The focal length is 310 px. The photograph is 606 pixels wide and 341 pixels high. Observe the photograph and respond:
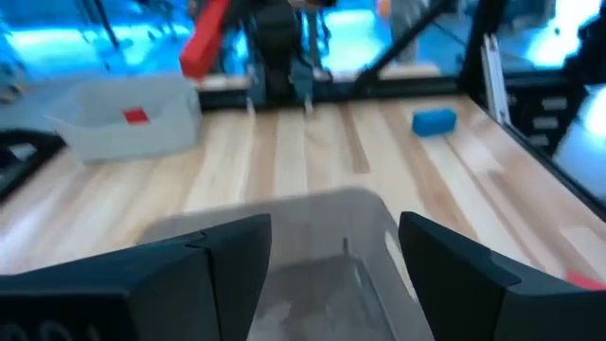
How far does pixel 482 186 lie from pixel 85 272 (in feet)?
1.392

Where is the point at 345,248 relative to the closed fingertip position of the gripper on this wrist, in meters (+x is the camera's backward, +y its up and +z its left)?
(-0.193, -0.054, -0.028)

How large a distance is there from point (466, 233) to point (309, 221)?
0.177 metres

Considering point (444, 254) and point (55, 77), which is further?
point (55, 77)

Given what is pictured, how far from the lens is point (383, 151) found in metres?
0.455

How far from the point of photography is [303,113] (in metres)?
0.562

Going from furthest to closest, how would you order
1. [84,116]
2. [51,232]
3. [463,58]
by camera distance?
[463,58]
[84,116]
[51,232]

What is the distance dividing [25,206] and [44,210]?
0.034 meters

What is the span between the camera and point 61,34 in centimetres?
389.6

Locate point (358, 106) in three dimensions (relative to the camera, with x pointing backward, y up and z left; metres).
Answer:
(-0.573, 0.126, -0.098)

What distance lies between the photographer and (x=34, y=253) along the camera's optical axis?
13.14 inches

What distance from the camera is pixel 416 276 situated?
0.092 meters

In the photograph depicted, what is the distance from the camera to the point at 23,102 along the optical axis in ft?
8.831

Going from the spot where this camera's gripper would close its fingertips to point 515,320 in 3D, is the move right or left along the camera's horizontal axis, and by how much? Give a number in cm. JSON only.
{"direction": "right", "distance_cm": 2.7}

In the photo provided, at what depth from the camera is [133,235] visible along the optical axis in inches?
13.69

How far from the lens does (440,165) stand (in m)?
0.422

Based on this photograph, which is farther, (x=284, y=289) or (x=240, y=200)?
(x=240, y=200)

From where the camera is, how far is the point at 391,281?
11.25 inches

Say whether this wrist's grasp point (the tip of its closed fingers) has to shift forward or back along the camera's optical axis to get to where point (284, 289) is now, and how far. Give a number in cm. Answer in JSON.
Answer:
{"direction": "forward", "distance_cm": 17.6}

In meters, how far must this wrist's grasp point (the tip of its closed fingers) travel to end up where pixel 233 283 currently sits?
0.048

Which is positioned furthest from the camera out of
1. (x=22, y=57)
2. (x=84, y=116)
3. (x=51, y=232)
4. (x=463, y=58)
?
(x=22, y=57)

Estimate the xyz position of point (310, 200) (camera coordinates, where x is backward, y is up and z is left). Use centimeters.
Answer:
(-26.5, -2.3, -0.3)

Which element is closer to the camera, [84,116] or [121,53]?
[84,116]

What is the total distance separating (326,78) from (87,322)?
0.631 meters

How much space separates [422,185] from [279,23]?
1.118ft

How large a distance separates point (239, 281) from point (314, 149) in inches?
15.74

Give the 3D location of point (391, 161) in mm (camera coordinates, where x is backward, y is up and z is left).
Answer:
(-435, 18, -121)
